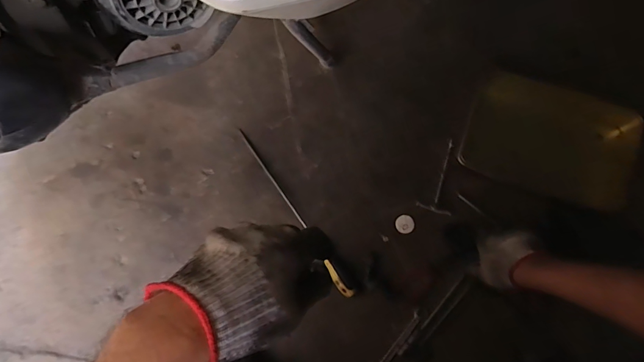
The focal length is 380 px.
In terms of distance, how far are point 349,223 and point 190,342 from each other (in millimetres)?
560

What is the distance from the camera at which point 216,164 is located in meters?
0.785

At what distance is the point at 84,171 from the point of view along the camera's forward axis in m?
0.788

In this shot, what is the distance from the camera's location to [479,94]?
2.613ft

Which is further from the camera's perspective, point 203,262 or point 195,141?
point 195,141

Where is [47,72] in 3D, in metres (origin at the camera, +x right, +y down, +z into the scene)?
(-0.310, -0.122, 0.425)

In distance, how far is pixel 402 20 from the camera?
0.876 m

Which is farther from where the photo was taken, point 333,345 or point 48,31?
point 333,345

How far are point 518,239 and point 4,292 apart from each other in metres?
0.948

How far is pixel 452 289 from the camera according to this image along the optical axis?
0.703 metres

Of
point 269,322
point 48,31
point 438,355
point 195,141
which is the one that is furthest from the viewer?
point 195,141

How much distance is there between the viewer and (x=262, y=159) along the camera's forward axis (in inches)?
30.93

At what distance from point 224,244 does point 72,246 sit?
658 mm

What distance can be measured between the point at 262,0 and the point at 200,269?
251 millimetres

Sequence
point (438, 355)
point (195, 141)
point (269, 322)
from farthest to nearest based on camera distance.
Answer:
point (195, 141), point (438, 355), point (269, 322)

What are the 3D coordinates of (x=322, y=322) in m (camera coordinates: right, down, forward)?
(0.001, 0.261, 0.694)

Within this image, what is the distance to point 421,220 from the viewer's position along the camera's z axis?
0.745 metres

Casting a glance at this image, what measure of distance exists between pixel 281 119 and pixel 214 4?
46.4cm

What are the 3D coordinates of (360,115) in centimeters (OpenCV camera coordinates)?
(8.3, -14.1, 81.1)

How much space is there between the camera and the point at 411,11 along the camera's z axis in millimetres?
869

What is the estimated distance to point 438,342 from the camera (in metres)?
0.677

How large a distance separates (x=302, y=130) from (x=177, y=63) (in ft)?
1.042

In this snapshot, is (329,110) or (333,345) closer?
(333,345)
